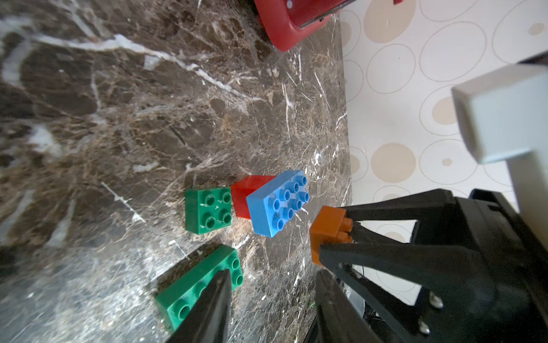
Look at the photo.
How far is point (105, 277) from me, looking through this camera?
a. 11.5 cm b. 19.5 cm
Answer: a
What's the depth of point (88, 31) in this frame?
a. 19.7 cm b. 10.9 cm c. 35.6 cm
Answer: b
depth from camera for point (340, 17)
a. 51.1 cm b. 32.8 cm c. 79.5 cm
Answer: a
